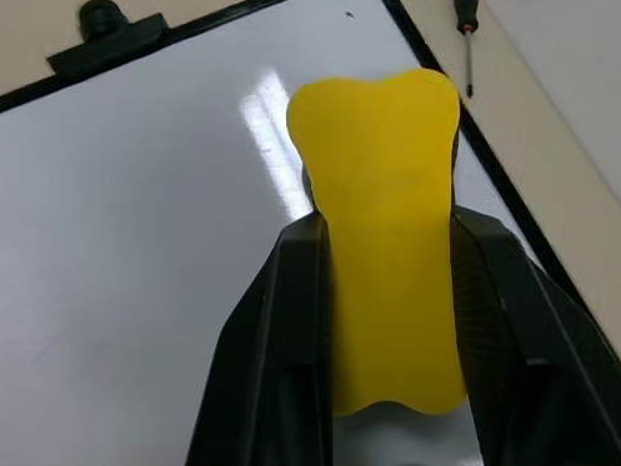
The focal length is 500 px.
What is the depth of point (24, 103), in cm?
12.7
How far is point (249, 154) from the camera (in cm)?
12.3
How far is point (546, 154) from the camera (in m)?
0.131
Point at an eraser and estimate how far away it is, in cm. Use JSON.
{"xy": [382, 221], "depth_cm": 9.3}
